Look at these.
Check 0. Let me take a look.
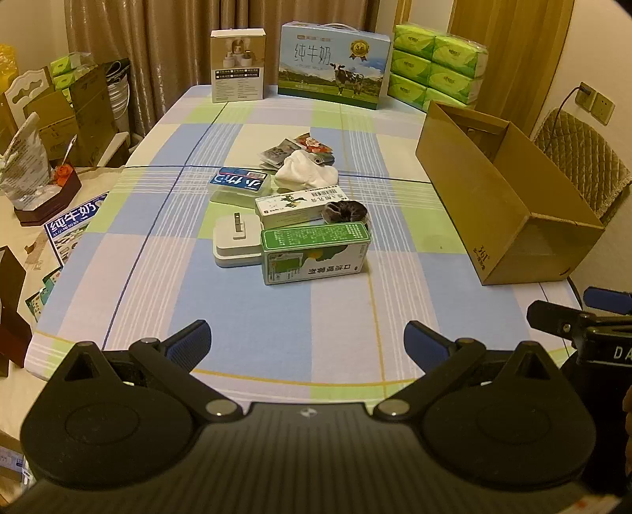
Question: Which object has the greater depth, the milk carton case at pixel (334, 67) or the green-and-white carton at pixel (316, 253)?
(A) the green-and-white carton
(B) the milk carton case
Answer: (B) the milk carton case

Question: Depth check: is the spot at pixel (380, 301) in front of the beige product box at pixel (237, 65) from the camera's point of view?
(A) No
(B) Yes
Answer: (B) Yes

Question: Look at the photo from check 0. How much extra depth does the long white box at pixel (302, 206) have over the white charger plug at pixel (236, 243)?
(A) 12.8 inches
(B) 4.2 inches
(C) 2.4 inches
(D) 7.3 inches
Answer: (C) 2.4 inches

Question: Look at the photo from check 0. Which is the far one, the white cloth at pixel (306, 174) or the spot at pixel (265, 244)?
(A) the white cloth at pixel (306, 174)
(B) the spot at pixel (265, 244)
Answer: (A) the white cloth at pixel (306, 174)

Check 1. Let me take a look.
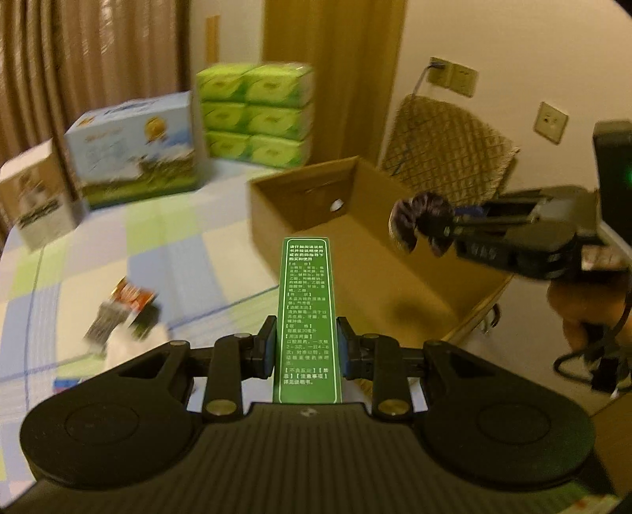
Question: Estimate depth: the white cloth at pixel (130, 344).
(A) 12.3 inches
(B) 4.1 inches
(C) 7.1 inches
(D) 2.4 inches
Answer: (A) 12.3 inches

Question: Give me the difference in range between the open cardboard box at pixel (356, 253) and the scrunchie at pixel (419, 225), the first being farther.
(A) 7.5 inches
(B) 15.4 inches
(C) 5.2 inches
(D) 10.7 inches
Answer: (D) 10.7 inches

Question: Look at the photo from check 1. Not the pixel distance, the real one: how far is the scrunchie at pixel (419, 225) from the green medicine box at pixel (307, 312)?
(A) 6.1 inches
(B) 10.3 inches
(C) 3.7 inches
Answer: (A) 6.1 inches

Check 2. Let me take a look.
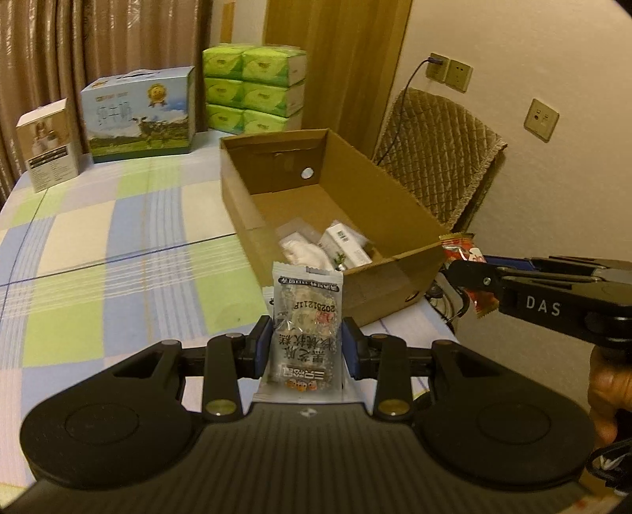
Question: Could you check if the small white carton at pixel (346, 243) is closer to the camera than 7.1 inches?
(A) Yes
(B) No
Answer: (B) No

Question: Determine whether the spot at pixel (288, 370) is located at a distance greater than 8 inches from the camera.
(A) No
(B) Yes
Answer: (A) No

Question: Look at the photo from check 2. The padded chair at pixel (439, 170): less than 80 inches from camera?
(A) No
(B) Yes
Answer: (B) Yes

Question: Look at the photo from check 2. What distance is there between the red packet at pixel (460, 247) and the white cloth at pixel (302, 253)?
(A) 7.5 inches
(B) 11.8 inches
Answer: (A) 7.5 inches

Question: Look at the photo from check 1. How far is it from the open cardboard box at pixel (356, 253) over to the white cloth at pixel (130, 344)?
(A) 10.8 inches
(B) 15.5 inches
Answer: (B) 15.5 inches

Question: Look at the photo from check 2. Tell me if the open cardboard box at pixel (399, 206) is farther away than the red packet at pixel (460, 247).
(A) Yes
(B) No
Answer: (A) Yes

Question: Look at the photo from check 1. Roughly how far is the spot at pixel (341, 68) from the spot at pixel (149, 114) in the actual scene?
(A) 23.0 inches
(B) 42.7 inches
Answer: (A) 23.0 inches

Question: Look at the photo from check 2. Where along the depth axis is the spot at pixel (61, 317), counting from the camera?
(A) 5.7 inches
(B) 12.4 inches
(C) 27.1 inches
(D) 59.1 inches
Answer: (B) 12.4 inches

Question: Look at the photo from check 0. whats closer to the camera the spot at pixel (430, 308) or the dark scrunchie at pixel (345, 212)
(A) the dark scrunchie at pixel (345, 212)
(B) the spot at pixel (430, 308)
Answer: (B) the spot at pixel (430, 308)

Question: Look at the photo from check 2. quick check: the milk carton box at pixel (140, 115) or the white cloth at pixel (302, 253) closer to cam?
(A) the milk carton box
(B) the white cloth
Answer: (B) the white cloth

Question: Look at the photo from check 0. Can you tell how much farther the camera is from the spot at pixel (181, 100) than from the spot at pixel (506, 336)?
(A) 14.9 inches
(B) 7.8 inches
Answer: (A) 14.9 inches

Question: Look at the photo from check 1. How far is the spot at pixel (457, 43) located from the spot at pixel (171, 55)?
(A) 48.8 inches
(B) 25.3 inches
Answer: (A) 48.8 inches

